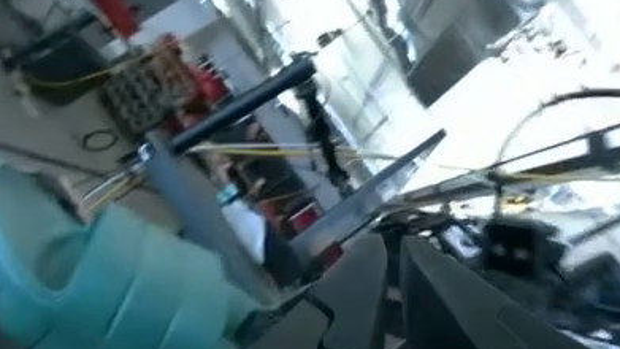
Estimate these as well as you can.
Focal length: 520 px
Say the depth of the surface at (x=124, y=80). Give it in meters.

About 4.436 meters

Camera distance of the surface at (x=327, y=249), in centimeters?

About 129.2 centimeters

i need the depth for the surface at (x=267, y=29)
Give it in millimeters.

About 5122 millimeters

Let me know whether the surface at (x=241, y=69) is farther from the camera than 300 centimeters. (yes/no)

Yes

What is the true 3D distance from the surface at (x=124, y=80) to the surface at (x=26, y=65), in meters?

About 0.923 meters

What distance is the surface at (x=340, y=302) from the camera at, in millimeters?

About 73 millimeters

